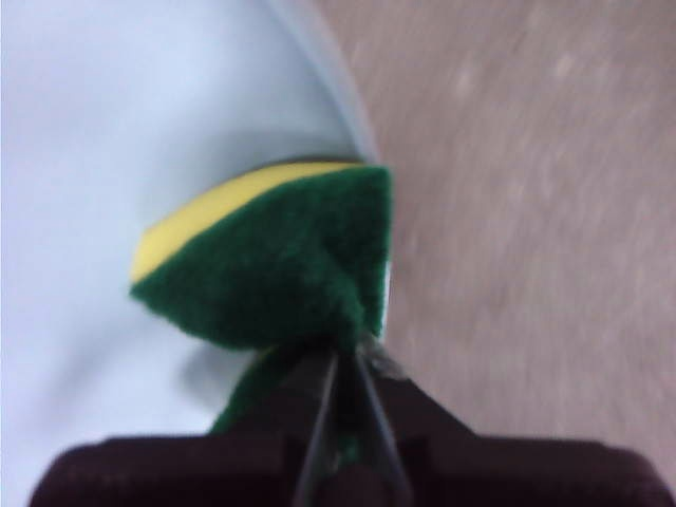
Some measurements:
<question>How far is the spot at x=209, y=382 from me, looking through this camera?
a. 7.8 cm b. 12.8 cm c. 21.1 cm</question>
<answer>c</answer>
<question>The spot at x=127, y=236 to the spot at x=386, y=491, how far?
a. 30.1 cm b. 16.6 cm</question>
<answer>b</answer>
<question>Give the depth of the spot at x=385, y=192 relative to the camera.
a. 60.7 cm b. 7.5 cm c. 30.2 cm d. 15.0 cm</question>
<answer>d</answer>
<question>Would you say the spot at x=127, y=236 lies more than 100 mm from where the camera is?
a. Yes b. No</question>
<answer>a</answer>
